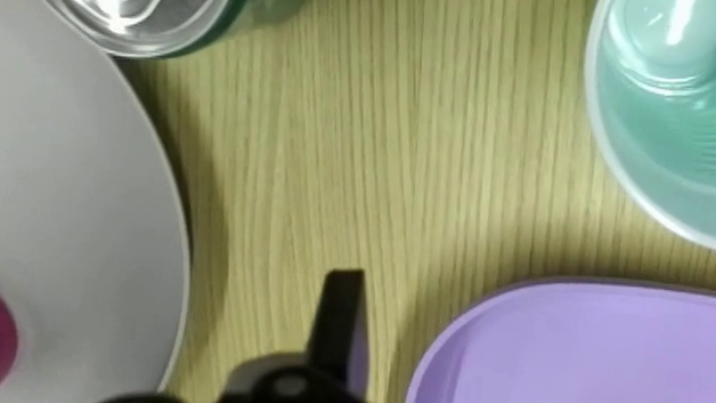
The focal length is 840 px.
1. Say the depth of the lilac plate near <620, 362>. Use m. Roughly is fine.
About 0.33 meters.
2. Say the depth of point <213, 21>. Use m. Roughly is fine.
About 0.21 meters.
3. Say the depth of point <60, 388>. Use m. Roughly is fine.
About 0.37 meters.
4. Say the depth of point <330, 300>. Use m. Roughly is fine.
About 0.14 meters.
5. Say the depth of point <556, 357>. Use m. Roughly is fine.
About 0.34 meters.
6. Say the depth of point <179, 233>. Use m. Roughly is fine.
About 0.34 meters.
